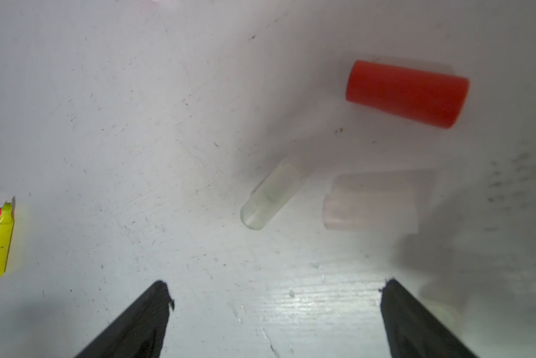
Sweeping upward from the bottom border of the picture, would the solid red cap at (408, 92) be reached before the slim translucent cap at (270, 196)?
no

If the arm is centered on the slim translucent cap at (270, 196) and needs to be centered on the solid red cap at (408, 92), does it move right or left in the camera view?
right

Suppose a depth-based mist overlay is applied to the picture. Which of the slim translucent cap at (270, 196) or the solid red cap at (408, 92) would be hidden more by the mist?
the slim translucent cap

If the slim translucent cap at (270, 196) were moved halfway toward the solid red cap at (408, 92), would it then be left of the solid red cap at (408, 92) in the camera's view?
yes

